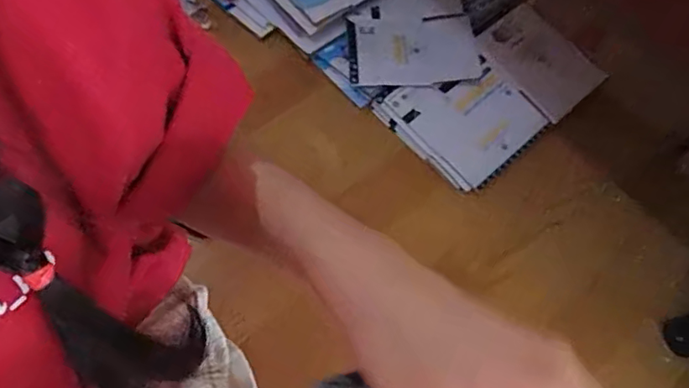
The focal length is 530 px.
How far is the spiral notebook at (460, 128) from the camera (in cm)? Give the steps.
Edges: (397, 89), (489, 181)
True size ≈ 19.2 cm
Size in pixels = √((489 − 397)² + (181 − 89)²) = 130 px
Depth = focal length × true size ÷ size in pixels = 530 × 19.2 ÷ 130 = 78.3 cm
